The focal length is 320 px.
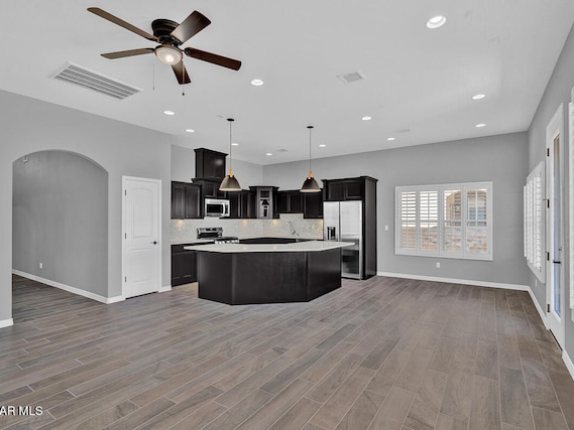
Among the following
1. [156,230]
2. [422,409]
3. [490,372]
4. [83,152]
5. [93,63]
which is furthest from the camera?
[156,230]

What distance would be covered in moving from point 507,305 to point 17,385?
6.19 meters

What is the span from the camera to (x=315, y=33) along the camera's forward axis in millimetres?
2868

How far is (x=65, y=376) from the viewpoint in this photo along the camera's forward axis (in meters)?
2.85

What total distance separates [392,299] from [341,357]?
2532 mm

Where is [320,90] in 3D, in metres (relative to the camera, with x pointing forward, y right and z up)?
(4.11, 0.44, 1.63)

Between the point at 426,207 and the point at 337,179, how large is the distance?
2081 mm

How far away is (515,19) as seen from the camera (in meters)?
2.62

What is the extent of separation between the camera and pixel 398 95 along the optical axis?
4.25 m

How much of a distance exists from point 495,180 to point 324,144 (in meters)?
3.55

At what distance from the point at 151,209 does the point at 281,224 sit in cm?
418

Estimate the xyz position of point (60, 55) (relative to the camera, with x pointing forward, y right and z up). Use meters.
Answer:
(3.32, -2.35, 1.65)

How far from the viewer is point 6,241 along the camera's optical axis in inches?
167

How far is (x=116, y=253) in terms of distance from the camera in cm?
539

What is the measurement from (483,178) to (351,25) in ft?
16.5

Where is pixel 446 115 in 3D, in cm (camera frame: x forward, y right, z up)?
(506, 260, 162)

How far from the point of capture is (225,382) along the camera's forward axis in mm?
2703

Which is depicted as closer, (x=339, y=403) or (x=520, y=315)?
(x=339, y=403)

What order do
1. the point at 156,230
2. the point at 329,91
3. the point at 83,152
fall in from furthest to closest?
1. the point at 156,230
2. the point at 83,152
3. the point at 329,91

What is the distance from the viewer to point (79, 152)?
4.95 meters

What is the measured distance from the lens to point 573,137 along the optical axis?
8.16 feet

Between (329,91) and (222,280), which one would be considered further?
(222,280)

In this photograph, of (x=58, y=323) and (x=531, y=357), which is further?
(x=58, y=323)
